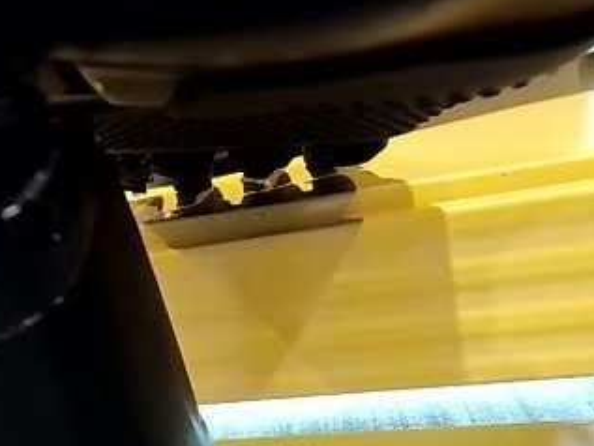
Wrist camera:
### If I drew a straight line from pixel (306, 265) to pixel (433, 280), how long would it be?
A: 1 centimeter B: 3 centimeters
B

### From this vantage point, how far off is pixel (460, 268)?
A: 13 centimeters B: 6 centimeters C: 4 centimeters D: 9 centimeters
A

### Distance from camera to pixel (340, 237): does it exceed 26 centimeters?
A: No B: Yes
A

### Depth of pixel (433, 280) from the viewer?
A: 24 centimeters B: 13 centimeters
B

